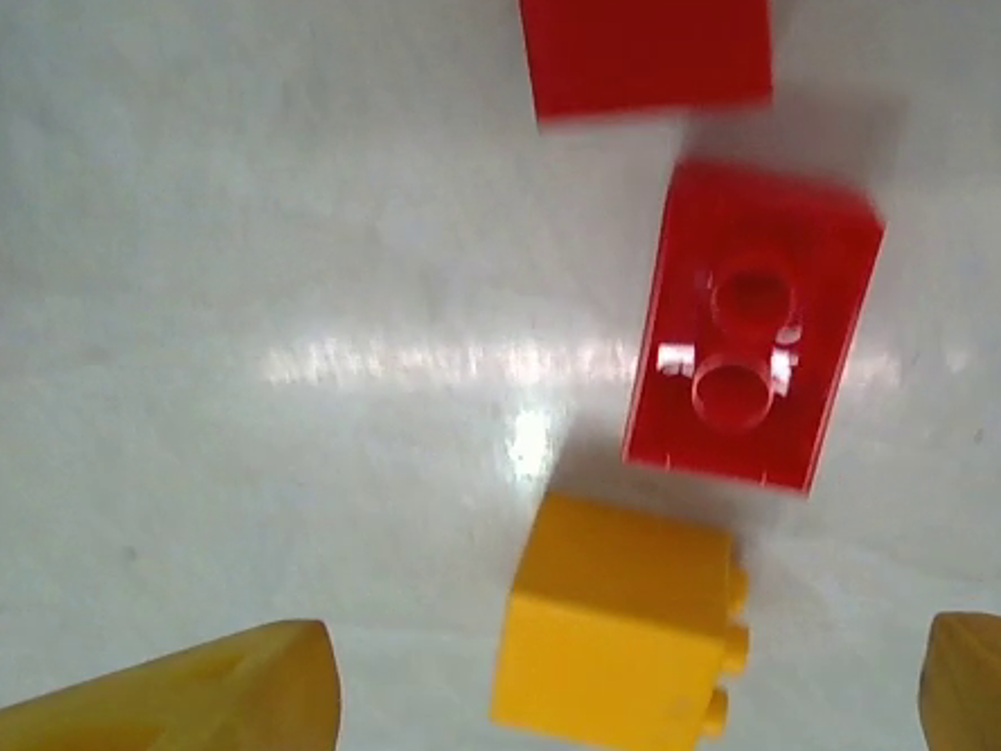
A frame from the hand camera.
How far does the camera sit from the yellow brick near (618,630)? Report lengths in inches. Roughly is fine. 6 in
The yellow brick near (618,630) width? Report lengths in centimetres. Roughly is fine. 4 cm
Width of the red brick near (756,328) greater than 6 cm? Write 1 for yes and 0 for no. 0
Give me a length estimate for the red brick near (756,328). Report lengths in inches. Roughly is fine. 2 in
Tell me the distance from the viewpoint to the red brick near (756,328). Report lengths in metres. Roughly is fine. 0.14 m
